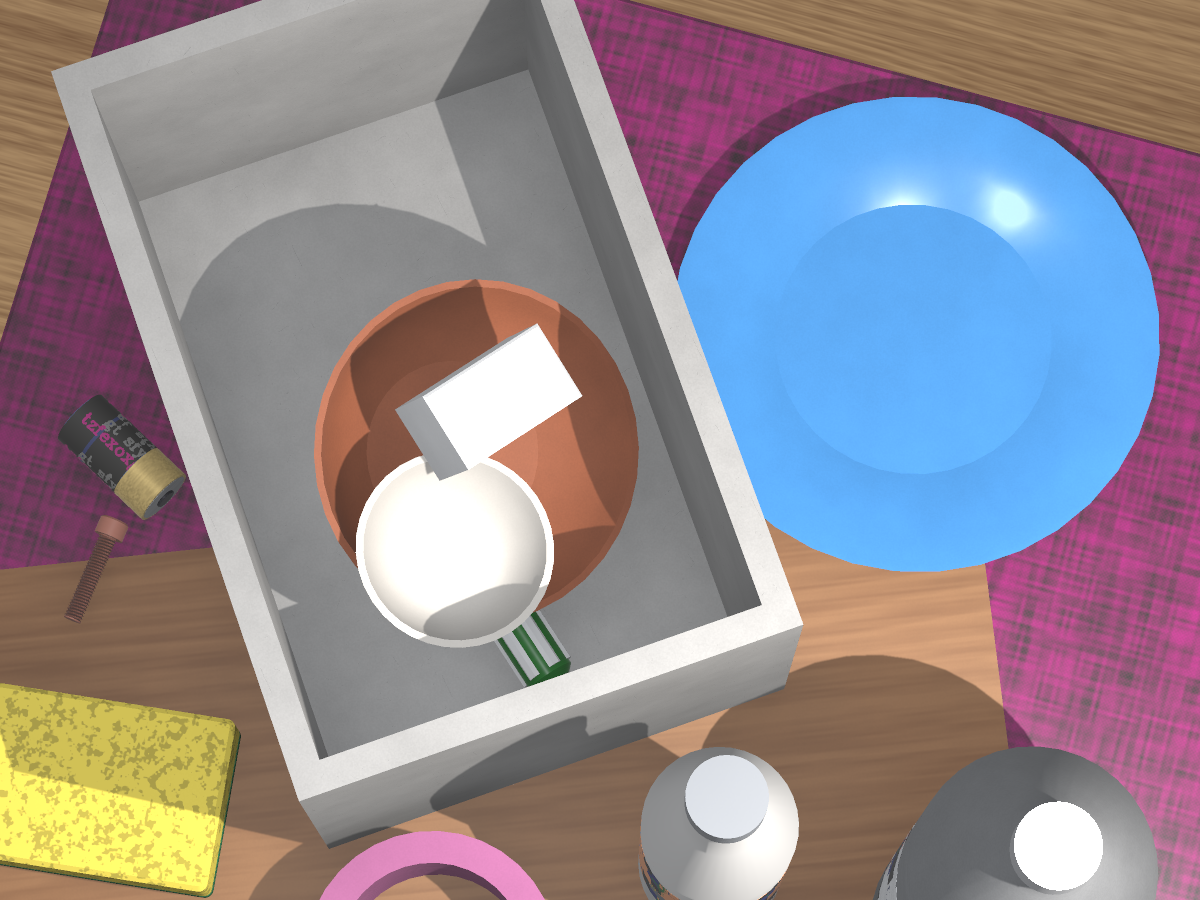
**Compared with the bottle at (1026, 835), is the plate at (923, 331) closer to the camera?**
No

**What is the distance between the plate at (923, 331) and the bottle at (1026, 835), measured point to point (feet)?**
1.3 ft

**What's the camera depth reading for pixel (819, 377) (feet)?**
5.7 ft

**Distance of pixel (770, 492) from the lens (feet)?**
5.6 ft

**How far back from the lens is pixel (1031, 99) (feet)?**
8.1 ft

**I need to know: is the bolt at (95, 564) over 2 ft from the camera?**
Yes

